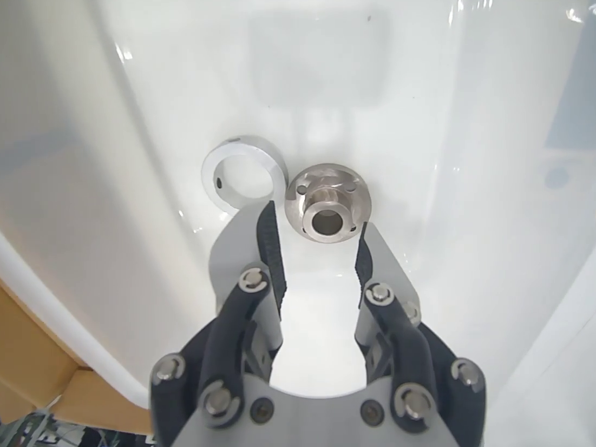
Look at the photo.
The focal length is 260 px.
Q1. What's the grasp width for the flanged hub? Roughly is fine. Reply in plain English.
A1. About 5cm, judging by the image.

